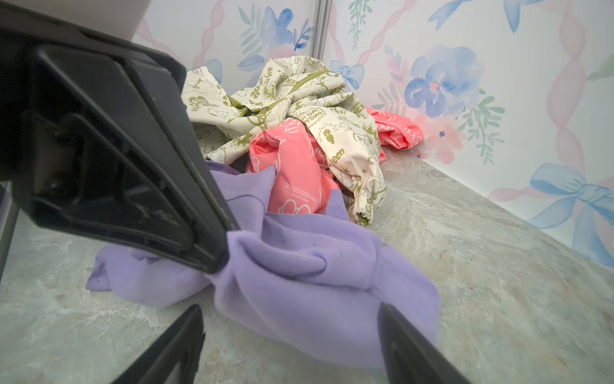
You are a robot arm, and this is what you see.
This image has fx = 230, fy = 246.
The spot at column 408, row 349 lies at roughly 72mm from the camera.
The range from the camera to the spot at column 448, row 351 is 248mm.
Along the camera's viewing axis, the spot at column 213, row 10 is 514mm out.
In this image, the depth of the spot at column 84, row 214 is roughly 79mm.
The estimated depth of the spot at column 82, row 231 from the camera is 78mm.
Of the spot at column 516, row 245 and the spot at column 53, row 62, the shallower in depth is the spot at column 53, row 62.
